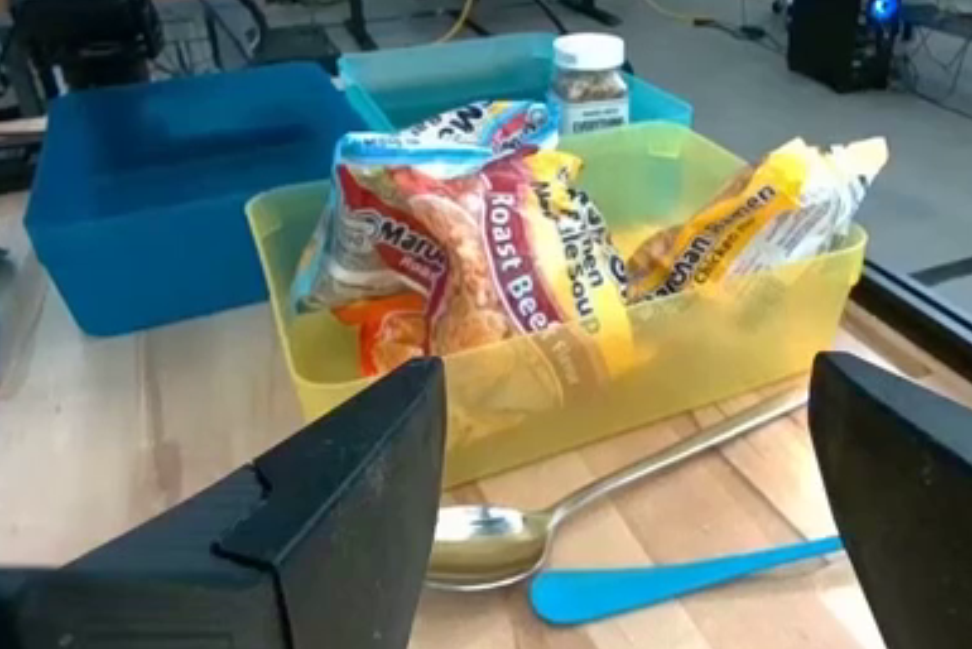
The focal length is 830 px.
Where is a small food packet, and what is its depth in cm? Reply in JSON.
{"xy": [778, 215], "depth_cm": 33.0}
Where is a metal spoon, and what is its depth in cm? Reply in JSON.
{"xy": [491, 541], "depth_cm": 28.3}
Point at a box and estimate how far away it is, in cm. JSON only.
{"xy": [165, 150], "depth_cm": 62.6}
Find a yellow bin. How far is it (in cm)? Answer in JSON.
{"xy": [733, 337], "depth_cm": 35.0}
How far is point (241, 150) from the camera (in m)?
0.65
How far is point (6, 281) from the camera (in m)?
0.48
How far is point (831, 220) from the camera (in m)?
0.34
